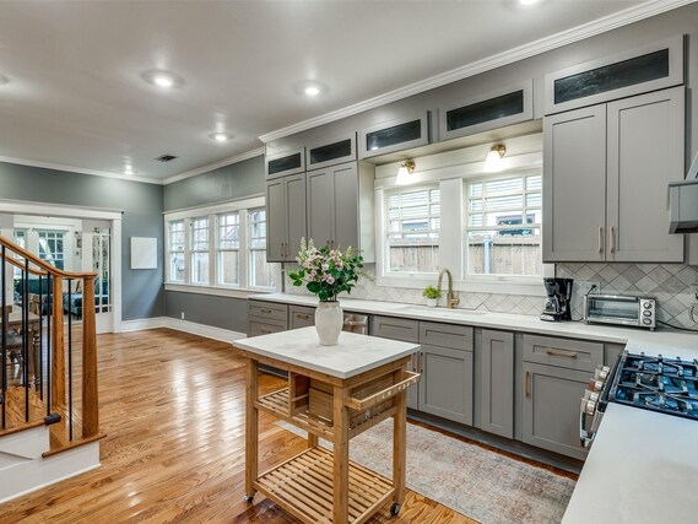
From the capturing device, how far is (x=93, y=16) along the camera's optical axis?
2474 millimetres

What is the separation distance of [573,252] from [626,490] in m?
2.15

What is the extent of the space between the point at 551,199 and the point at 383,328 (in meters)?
1.64

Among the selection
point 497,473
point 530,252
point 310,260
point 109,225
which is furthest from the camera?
point 109,225

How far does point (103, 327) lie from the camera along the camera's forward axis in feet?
22.5

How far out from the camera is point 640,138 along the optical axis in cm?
240

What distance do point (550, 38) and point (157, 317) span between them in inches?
294

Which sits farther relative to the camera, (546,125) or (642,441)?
(546,125)

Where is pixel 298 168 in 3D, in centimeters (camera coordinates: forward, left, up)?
(446, 58, 107)

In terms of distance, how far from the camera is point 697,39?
2.26m

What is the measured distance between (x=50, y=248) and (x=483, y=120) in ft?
24.5

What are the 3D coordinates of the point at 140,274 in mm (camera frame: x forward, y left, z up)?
(7265, 3909, -230)

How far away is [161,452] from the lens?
9.03 ft

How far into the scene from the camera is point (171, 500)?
2215mm

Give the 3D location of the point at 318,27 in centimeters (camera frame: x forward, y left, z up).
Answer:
(263, 21, 158)

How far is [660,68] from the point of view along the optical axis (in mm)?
2343

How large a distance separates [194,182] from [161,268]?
193 cm

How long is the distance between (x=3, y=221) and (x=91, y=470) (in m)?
5.17

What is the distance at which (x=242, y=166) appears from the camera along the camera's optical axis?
5.92m

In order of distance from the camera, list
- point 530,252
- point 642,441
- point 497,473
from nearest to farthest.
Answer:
point 642,441 → point 497,473 → point 530,252

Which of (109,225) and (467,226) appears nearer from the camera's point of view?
(467,226)

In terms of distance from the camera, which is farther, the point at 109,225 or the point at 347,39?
the point at 109,225

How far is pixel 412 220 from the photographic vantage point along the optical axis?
3947mm
